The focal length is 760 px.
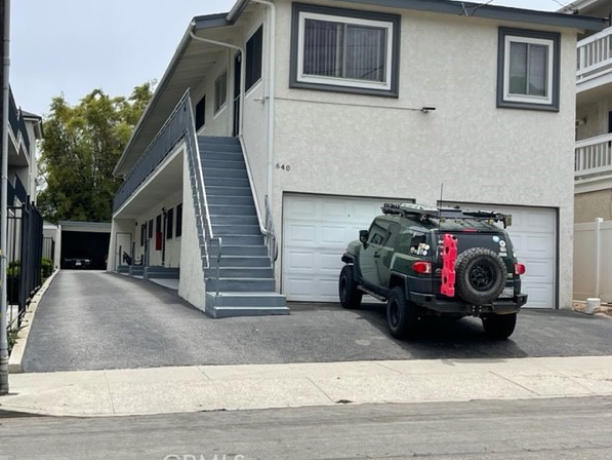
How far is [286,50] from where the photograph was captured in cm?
1595

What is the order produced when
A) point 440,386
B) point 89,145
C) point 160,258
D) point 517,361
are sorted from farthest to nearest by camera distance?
1. point 89,145
2. point 160,258
3. point 517,361
4. point 440,386

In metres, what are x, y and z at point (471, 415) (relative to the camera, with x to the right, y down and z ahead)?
(1.77, 1.99, 8.13)

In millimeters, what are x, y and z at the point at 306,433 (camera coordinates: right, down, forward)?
(0, 1902, 7093)

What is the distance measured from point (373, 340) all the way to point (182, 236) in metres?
6.57

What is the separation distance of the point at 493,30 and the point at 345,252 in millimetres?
6257

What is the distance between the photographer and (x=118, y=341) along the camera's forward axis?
11642 millimetres

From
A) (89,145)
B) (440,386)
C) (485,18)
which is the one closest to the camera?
(440,386)

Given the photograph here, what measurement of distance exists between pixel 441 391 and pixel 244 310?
4.92m

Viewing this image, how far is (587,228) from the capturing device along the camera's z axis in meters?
18.5

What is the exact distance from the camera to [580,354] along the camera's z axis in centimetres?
1219

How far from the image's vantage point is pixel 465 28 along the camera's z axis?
1705cm

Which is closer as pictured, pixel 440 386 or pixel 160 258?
pixel 440 386

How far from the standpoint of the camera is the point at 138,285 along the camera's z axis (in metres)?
21.4

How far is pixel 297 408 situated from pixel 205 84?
1716cm

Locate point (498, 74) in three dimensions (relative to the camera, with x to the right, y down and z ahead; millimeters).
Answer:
(4375, -3526, 17201)

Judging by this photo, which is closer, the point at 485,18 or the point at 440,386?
the point at 440,386

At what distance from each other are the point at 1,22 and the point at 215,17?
9.45 m

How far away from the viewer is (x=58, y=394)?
8774 mm

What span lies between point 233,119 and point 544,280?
29.0 ft

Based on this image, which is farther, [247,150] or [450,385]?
[247,150]

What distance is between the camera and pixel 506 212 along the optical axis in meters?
17.2

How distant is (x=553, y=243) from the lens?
1746 cm
